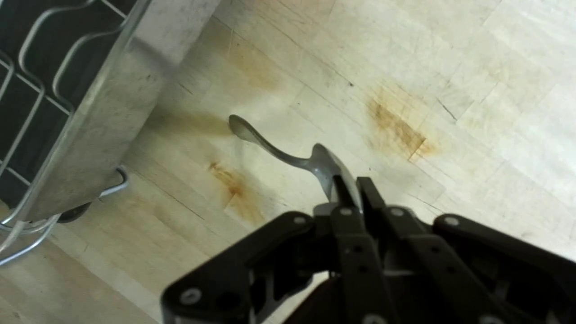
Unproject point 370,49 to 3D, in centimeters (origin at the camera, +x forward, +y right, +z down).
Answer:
(27.4, 6.6, -9.4)

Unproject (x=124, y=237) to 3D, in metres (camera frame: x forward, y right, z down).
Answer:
(0.332, -0.167, 0.075)

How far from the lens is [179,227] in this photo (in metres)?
0.323

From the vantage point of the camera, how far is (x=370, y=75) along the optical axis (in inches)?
10.91

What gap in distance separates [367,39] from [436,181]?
134 mm

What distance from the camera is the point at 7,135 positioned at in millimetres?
270

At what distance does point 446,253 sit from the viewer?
95 millimetres

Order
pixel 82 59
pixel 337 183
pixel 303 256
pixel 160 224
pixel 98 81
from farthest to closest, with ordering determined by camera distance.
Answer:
pixel 160 224, pixel 82 59, pixel 98 81, pixel 337 183, pixel 303 256

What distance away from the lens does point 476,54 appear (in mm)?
264

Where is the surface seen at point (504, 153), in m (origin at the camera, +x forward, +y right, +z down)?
(0.273, 0.176, -0.008)

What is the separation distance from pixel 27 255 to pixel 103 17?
0.878ft

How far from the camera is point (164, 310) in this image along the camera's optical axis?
7.8 cm

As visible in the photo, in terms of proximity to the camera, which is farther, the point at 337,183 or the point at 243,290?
the point at 337,183

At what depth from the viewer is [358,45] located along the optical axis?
0.274m

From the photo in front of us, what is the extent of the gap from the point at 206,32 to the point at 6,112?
174 mm

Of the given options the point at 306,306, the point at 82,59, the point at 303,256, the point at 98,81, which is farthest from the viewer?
the point at 82,59

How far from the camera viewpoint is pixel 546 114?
264mm

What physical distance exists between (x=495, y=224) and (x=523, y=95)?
10.9 centimetres

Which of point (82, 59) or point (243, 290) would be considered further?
point (82, 59)

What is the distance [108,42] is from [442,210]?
29.5 centimetres

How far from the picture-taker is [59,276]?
34.7 cm

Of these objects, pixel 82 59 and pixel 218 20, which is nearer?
pixel 82 59

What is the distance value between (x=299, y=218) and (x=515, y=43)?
249mm
